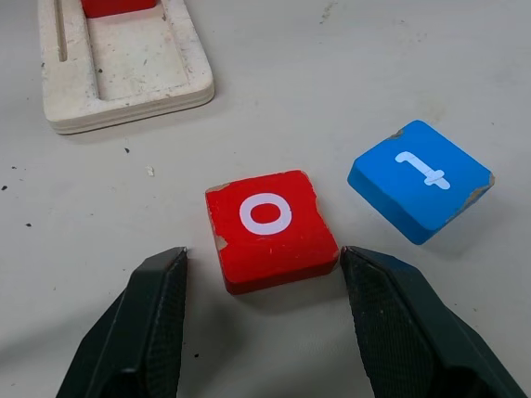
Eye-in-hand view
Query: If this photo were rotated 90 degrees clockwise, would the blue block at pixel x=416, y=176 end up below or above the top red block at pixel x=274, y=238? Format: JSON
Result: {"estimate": "below"}
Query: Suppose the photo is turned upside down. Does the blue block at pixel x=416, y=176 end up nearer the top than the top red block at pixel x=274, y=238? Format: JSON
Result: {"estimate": "no"}
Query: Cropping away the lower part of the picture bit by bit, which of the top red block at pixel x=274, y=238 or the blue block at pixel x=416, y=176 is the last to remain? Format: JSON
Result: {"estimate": "the blue block"}
